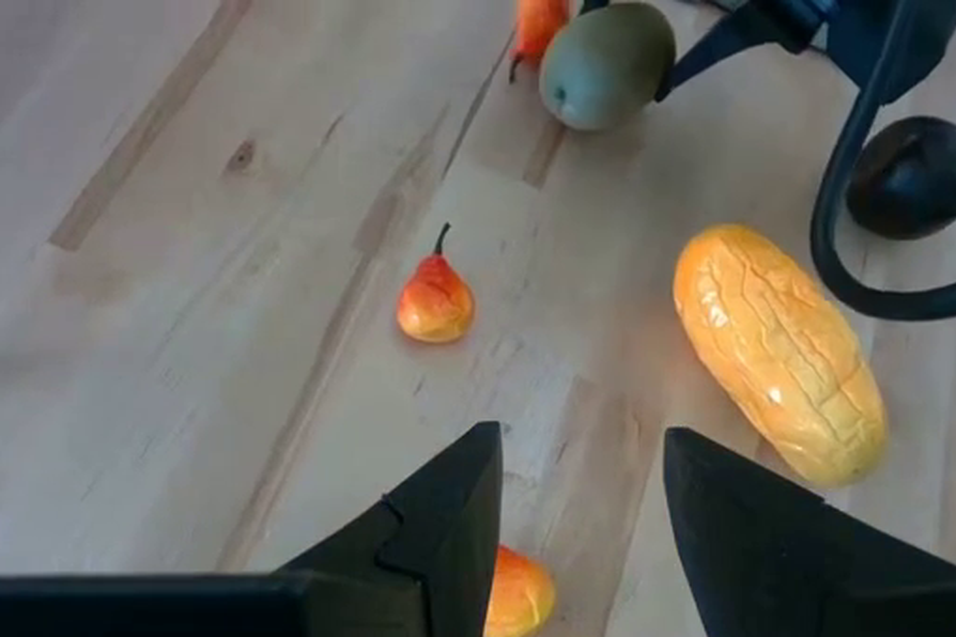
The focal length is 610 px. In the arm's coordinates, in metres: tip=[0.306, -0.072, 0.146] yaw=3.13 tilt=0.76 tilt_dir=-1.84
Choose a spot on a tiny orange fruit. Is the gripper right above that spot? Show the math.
Tiny orange fruit: pixel (515, 592)
Where the gripper would land: (472, 525)
Offset right in the picture ≈ 0.012 m
Offset up in the picture ≈ -0.024 m
Picture right, in the arm's axes = (cos(yaw), sin(yaw)) = (cos(3.13), sin(3.13)) = (-1.000, 0.012)
Picture up, in the arm's axes = (-sin(yaw), cos(yaw)) = (-0.012, -1.000)
Move = offset right · picture right + offset up · picture up = 0.012 · (-1.000, 0.012) + (-0.024) · (-0.012, -1.000) = (-0.012, 0.024) m
Goal = tip + move = (0.306, -0.072) + (-0.012, 0.024) = (0.294, -0.048) m
Length of the move = √((-0.012)² + 0.024²) = 0.027 m
Lined up (within 0.02 m)? 0.027 ≥ 0.02, so no
